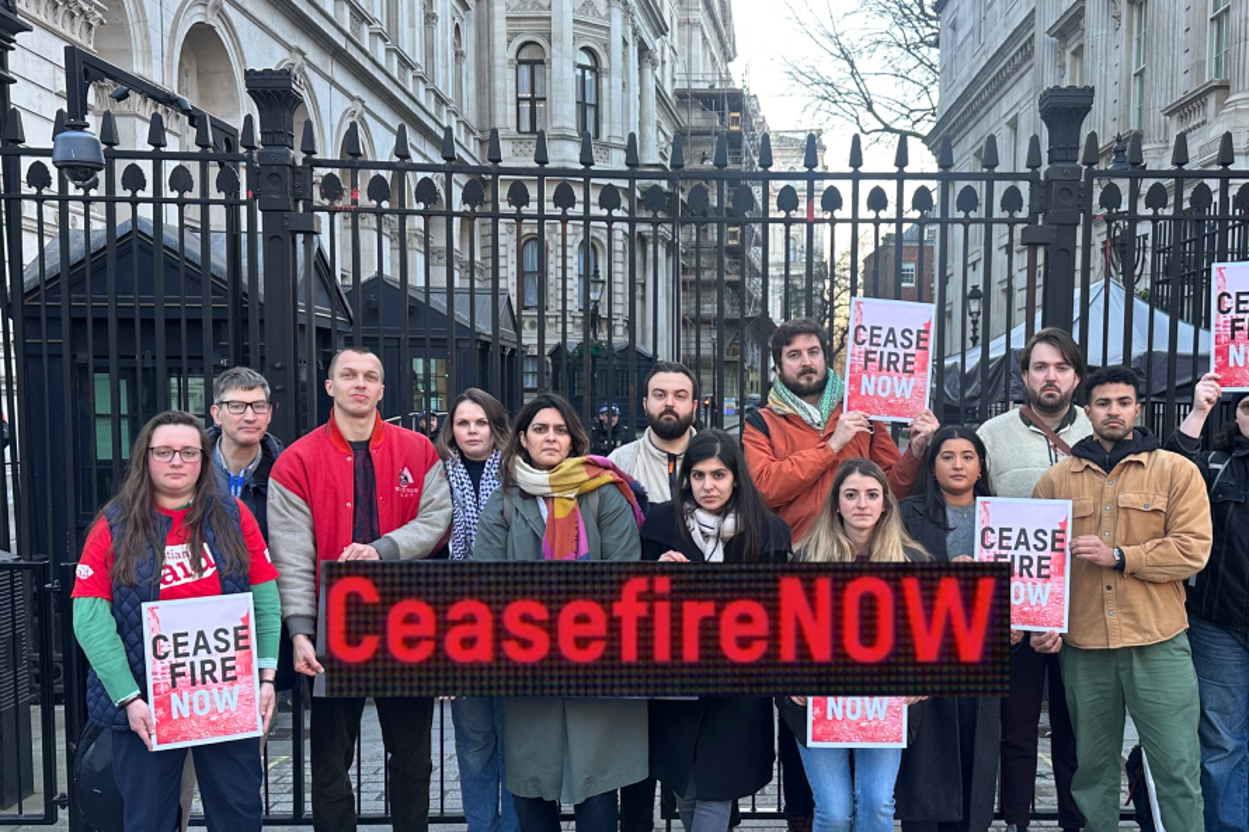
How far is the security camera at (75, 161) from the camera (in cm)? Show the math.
Endpoints: (79, 126), (79, 188)
True size: about 29.2 cm
Size in the image = 188 - 126 = 62 px
Focal length: about 1140 px
Depth = focal length * true size / size in the image = 1140 * 29.2 / 62 = 536.9 cm
